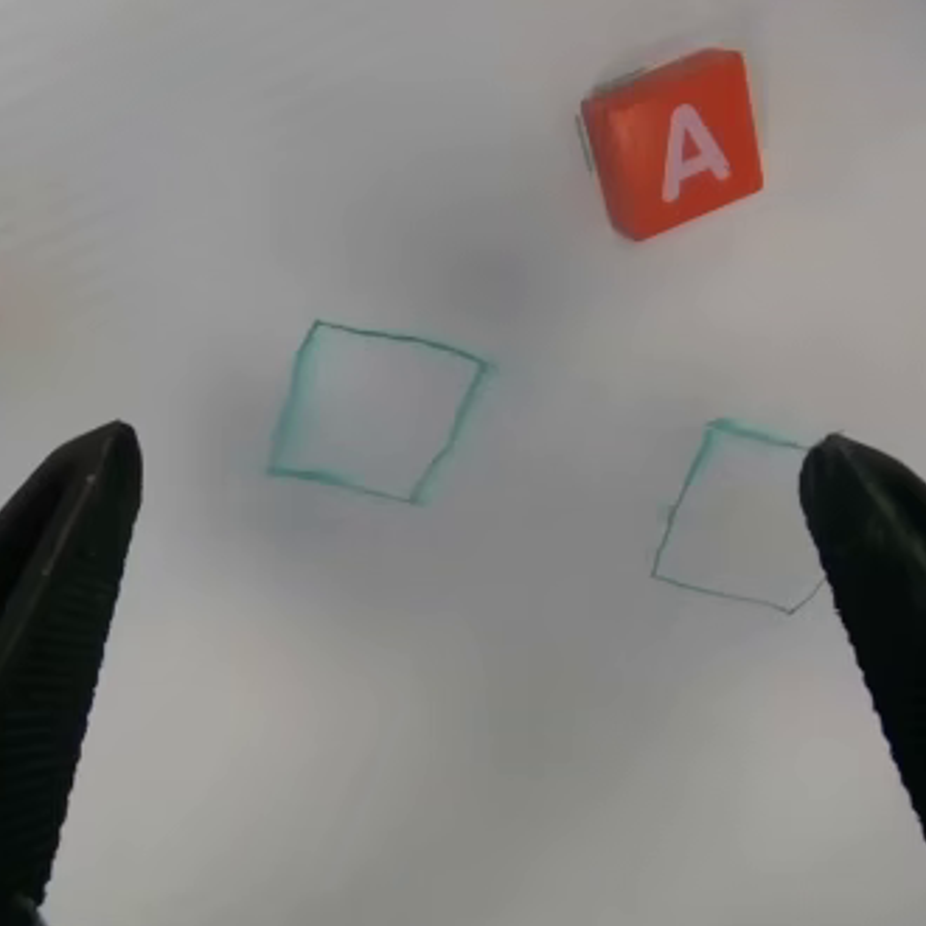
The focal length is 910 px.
Query: From the camera's view, which side of the green outlined square at <787, 557> should I push, right or left, to slide it away from the green-outlined square at <287, 464>?
Result: left
Query: Camera's view: is rightward or leftward the way to push the green outlined square at <787, 557> so it ends up touching the green-outlined square at <287, 464>?
Result: leftward
Query: To move the block at <669, 122> farther from the frame's centre, would a right or left pan of the camera help?
Result: left
